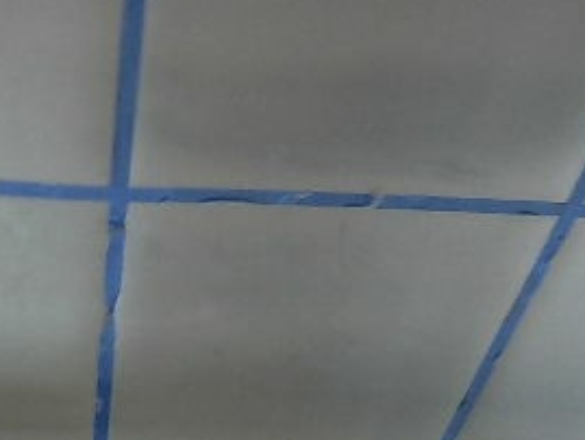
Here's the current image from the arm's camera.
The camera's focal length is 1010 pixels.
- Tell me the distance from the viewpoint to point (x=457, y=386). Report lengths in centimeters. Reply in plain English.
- From where the picture was taken, point (x=457, y=386) is about 66.1 cm away.
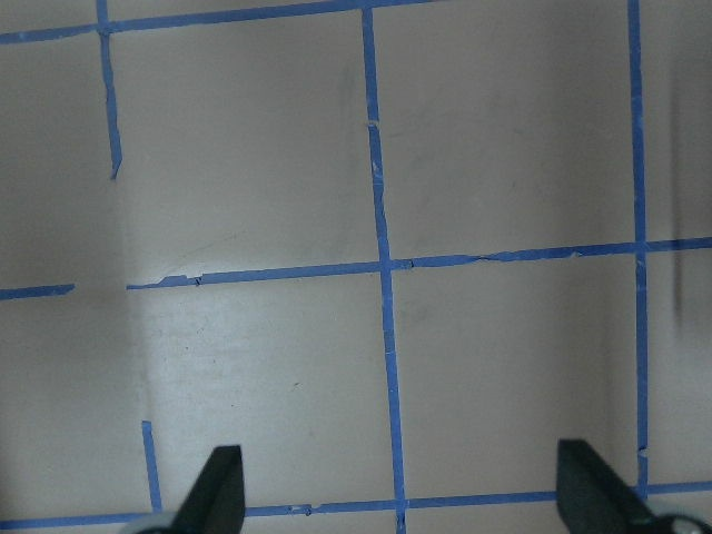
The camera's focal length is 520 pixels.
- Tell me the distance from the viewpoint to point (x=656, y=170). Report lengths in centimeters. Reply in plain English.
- From where the picture was taken, point (x=656, y=170) is about 47.5 cm away.
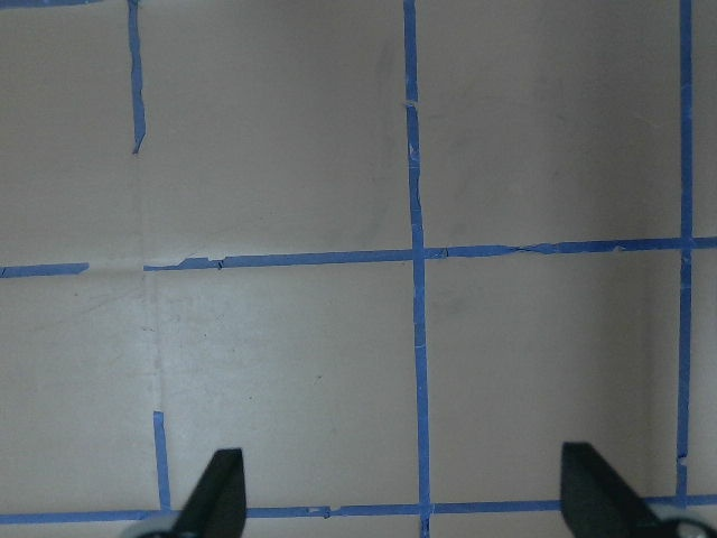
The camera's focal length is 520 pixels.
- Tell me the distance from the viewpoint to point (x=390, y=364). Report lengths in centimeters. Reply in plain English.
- From where the picture was taken, point (x=390, y=364) is about 47.9 cm away.
